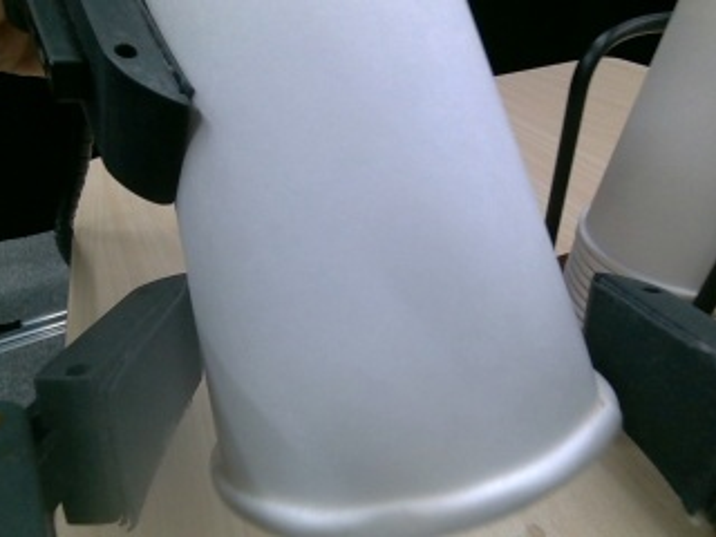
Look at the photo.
**What is the distance between the camera and pixel (x=524, y=468) in centimetres?**
approx. 6.7 cm

**What is the distance between the camera and pixel (x=258, y=448) in centimetres?**
approx. 6.9 cm

**What is the distance between the camera and pixel (x=7, y=48) in centimetres?**
approx. 18.7 cm

**What is the distance between the camera and pixel (x=708, y=238) in centimetres?**
approx. 15.9 cm

**What is the distance between the camera and pixel (x=356, y=412) in centimetres?**
approx. 6.5 cm

**What is the distance between the camera and pixel (x=401, y=227) in centimetres?**
approx. 6.5 cm

**How far from the camera would you say pixel (x=441, y=117) is in centimetres?**
approx. 7.8 cm

**Measure how far pixel (x=708, y=238) and pixel (x=524, y=468) are from each other. Use centimetres.**
approx. 13.5 cm

